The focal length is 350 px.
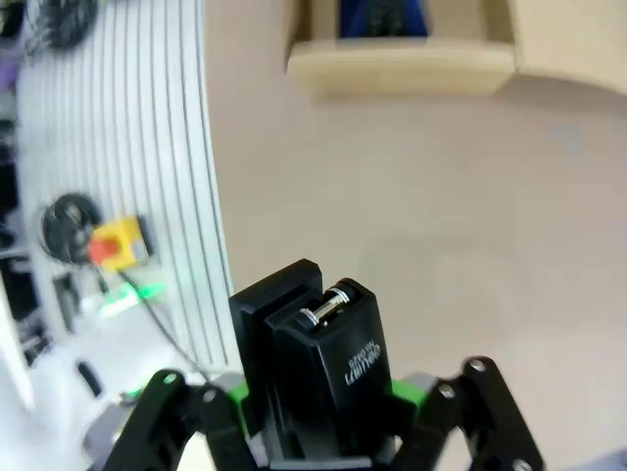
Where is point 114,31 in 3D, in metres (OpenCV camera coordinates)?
(-0.374, -0.392, 0.505)

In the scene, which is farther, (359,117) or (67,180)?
(67,180)

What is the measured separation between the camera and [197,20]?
18.58 inches

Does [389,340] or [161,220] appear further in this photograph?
[161,220]

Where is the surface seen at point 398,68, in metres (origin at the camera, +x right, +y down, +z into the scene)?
(0.061, -0.126, 0.233)

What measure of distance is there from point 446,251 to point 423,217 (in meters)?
0.04

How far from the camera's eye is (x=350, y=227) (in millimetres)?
349

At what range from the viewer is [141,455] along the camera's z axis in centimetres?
7.5

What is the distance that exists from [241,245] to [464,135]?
256 mm

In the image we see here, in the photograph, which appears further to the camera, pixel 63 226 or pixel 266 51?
pixel 63 226

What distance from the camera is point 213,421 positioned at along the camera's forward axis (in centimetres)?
8.9

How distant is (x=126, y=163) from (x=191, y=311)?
278mm

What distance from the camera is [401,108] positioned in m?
0.32

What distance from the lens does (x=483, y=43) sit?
28.5cm

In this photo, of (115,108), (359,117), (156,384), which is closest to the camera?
(156,384)

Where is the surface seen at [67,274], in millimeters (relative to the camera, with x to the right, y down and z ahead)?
(-499, 65, 594)

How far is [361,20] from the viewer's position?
8.97 inches

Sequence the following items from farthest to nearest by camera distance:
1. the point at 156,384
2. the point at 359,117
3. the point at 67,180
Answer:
the point at 67,180 → the point at 359,117 → the point at 156,384

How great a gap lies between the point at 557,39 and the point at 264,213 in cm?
32.3

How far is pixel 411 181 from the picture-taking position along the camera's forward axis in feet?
1.07

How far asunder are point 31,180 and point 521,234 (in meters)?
0.90

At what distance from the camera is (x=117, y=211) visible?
1.855 ft

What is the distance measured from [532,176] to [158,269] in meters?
0.56
